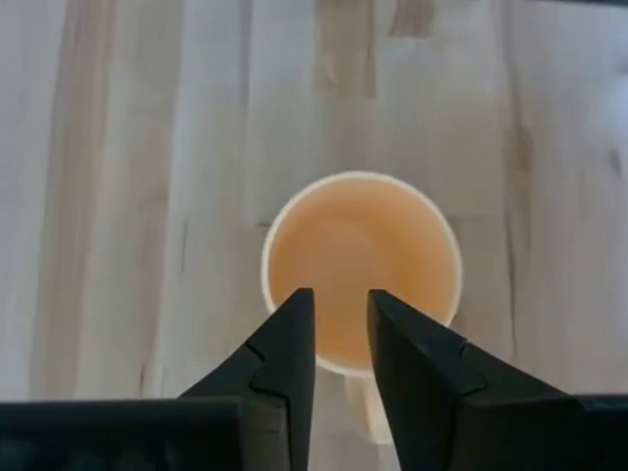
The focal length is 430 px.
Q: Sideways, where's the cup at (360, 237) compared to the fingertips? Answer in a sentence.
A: The side offset from the fingertips to the cup at (360, 237) works out to 2.0 cm to the right.
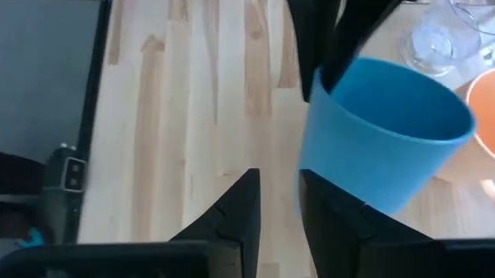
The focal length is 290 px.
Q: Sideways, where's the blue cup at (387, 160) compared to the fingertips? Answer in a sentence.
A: The side offset from the fingertips to the blue cup at (387, 160) works out to 4.5 cm to the right.
